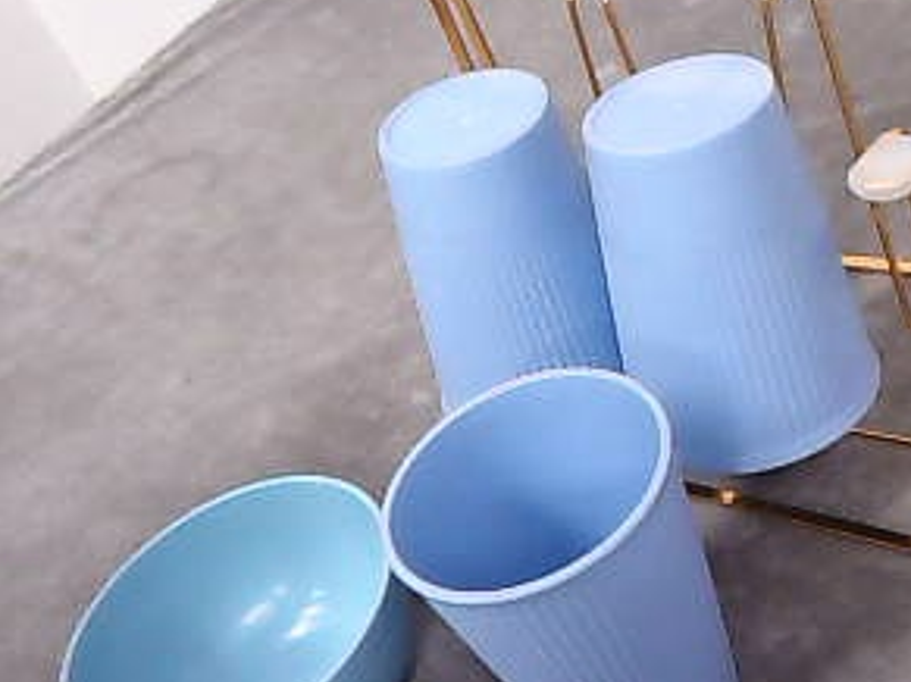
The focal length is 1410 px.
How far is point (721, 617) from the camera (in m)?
0.421
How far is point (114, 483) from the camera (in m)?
0.648
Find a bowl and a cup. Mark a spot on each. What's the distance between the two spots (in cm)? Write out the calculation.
Bowl: pixel (245, 649), depth ~ 50.9 cm
Cup: pixel (536, 517), depth ~ 42.6 cm
Gap across the image ~ 11.9 cm
Depth gap = 50.9 - 42.6 = 8.3 cm
Total distance = sqrt(gap across the image**2 + depth gap**2) = sqrt(11.9**2 + 8.3**2) = 14.5 cm
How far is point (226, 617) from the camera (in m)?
0.512
